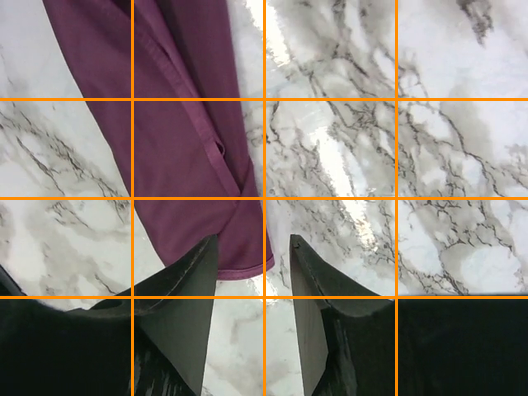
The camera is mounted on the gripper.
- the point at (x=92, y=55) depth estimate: 18.8 cm
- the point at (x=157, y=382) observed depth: 6.9 cm
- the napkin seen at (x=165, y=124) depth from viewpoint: 20.0 cm
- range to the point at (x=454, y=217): 23.6 cm
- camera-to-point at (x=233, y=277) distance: 23.1 cm
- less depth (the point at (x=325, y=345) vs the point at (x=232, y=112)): the point at (x=325, y=345)
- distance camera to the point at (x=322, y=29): 20.0 cm
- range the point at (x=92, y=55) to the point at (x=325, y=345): 20.4 cm
